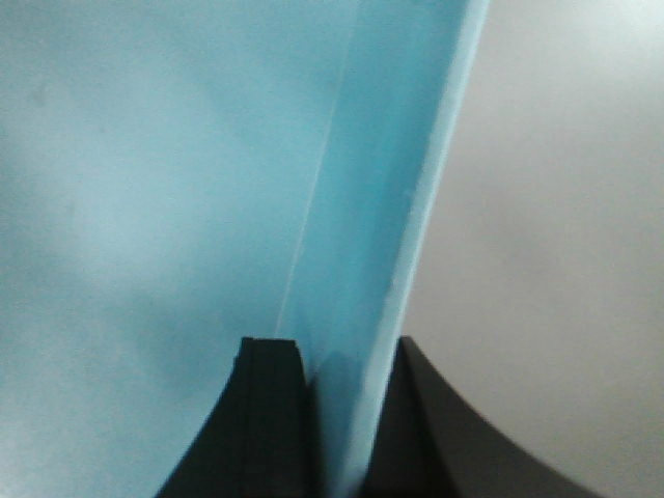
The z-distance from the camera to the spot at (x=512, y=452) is 0.070 m.
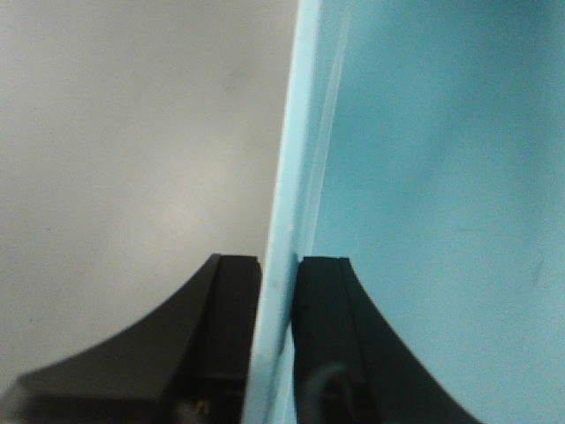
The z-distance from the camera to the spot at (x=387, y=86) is 0.216 m.
